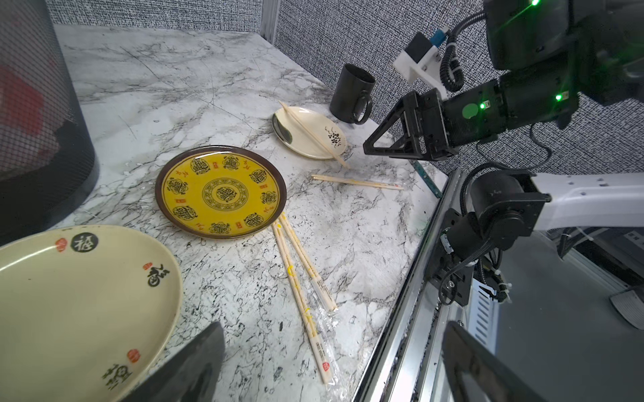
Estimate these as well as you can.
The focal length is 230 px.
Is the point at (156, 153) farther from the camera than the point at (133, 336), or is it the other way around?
the point at (156, 153)

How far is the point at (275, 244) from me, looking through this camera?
about 277 millimeters

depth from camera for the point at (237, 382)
about 188 millimeters

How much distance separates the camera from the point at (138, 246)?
about 212 millimeters

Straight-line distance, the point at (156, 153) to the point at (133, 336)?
about 209 millimeters

